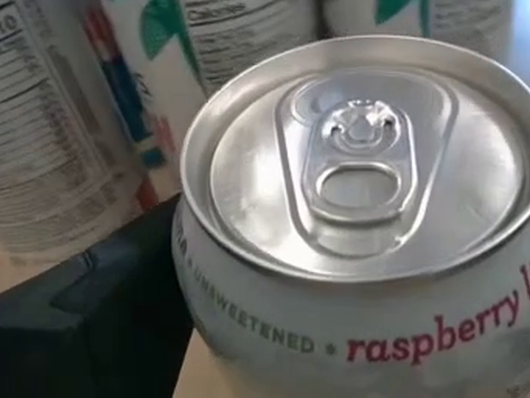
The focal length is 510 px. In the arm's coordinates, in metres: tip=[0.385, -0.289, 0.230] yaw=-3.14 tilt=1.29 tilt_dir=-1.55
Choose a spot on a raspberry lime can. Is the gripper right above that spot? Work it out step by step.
Raspberry lime can: pixel (370, 179)
Spot straight below the gripper: (378, 219)
Offset right in the picture ≈ -0.003 m
Offset up in the picture ≈ -0.021 m, after correcting for the viewing angle (in raw pixels, the point is above the landing spot)
Picture right, in the arm's axes = (cos(yaw), sin(yaw)) = (cos(-3.14), sin(-3.14)) = (-1.000, -0.002)
Picture up, in the arm's axes = (-sin(yaw), cos(yaw)) = (0.002, -1.000)
Move = offset right × picture right + offset up × picture up = -0.003 × (-1.000, -0.002) + (-0.021) × (0.002, -1.000) = (0.003, 0.021) m
Goal = tip + move = (0.385, -0.289) + (0.003, 0.021) = (0.388, -0.268) m
Length of the move = √(0.003² + 0.021²) = 0.021 m
Lined up (within 0.02 m)? 0.021 ≥ 0.02, so no
